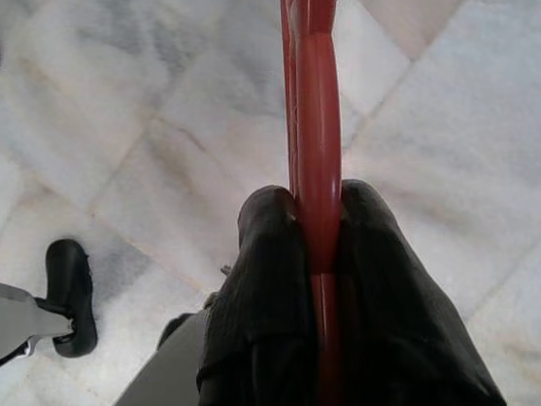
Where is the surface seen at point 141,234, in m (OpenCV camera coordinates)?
(-0.210, 0.051, 0.632)

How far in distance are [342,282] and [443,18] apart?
0.68 meters

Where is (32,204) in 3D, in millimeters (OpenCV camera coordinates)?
(-393, 2, 636)

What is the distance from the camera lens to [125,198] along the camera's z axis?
63.2 cm

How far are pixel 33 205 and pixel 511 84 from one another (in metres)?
0.79

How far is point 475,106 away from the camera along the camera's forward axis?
2.040 feet

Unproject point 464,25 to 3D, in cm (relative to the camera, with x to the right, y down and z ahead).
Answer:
(30.1, -27.5, 62.0)

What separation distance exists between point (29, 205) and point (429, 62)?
0.68 meters

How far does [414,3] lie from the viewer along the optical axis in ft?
2.04

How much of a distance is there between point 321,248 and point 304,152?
18 millimetres

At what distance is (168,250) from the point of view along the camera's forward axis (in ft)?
2.07

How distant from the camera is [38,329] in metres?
0.49

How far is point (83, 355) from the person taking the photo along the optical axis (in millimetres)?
625

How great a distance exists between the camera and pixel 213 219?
0.63m

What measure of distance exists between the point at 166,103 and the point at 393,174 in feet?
1.24

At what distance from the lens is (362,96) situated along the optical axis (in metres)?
0.62

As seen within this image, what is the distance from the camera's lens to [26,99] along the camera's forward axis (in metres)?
0.64

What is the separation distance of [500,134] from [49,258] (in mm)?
742
